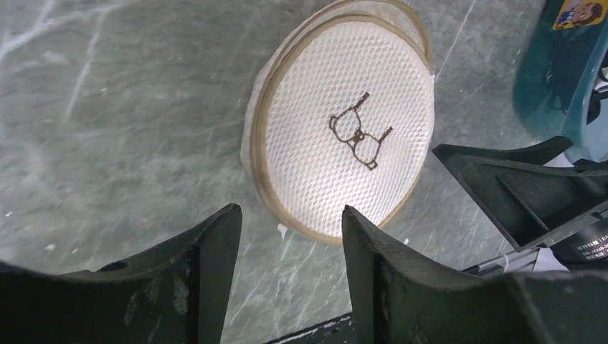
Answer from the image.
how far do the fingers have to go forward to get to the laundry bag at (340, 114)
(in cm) 8.7
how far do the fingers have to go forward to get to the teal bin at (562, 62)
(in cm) 25.8
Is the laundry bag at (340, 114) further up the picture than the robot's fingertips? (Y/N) Y
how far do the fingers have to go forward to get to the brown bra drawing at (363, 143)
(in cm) 8.4
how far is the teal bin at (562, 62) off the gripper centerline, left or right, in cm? right by 31.4
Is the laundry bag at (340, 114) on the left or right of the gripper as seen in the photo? right
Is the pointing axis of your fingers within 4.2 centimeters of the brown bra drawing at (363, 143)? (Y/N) N
